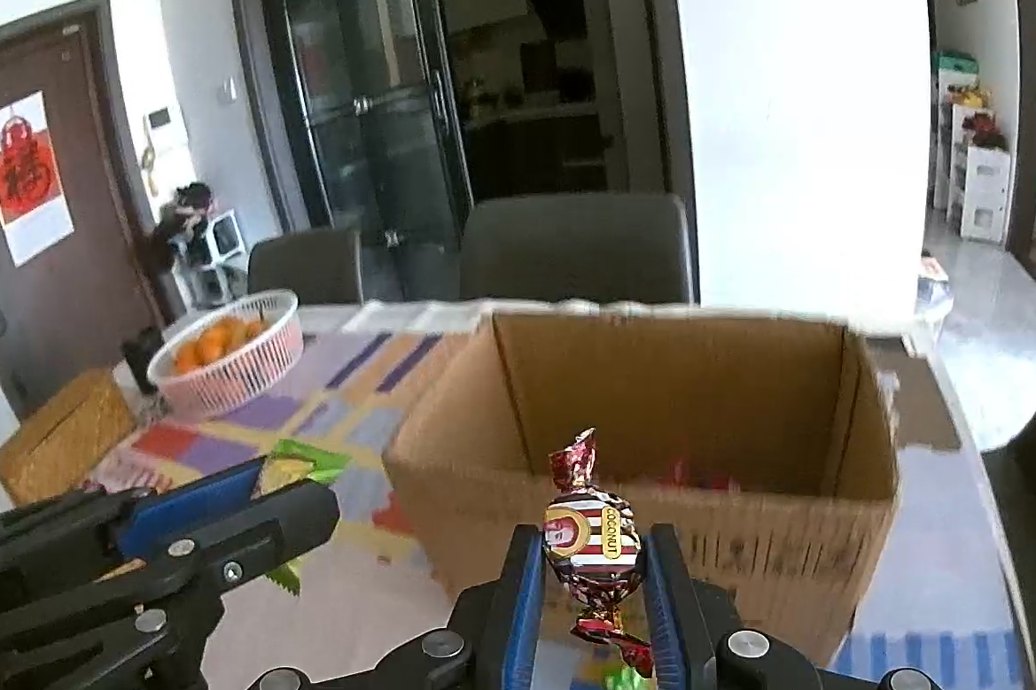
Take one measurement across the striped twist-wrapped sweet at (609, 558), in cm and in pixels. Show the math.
Actual size ≈ 1.9 cm
Opposite edges: (555, 575), (642, 548)
Apparent size = sqrt((642 - 555)^2 + (575 - 548)^2) = 91 px
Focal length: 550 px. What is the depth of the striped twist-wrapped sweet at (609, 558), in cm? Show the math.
Depth = focal length * actual size / apparent size = 550 * 1.9 / 91 = 11.5 cm
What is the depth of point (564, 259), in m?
0.802
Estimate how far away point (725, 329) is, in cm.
31.3
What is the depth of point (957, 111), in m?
2.599
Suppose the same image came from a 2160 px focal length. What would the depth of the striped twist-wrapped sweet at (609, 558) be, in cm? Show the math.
Depth = focal length * actual size / apparent size = 2160 * 1.9 / 91 = 45.1 cm
